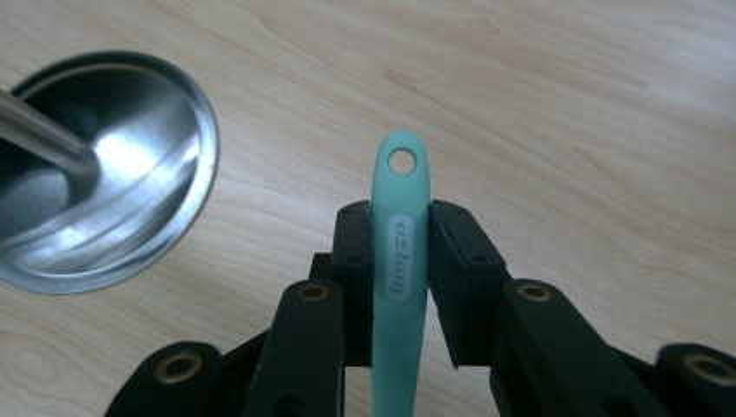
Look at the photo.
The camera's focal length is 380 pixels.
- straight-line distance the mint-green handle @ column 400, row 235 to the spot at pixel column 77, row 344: 18.7 centimetres.
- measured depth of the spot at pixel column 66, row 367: 18.4 centimetres.
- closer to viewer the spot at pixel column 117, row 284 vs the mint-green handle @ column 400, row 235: The mint-green handle @ column 400, row 235.
